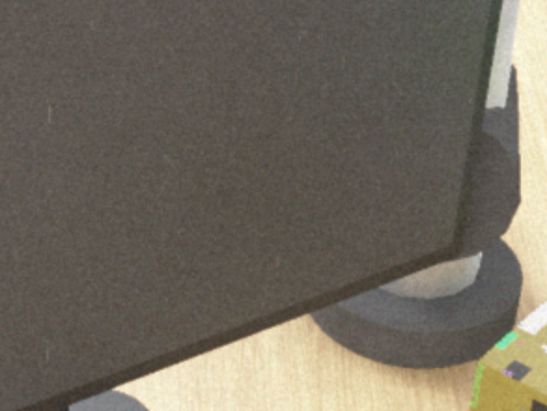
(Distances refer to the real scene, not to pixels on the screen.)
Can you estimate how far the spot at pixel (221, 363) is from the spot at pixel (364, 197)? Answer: Roughly 7.1 inches in a straight line.
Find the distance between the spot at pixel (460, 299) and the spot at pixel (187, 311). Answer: roughly 9.2 inches
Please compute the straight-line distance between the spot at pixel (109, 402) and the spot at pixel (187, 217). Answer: roughly 7.5 inches
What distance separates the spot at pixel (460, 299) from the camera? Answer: Its depth is about 45.1 inches.
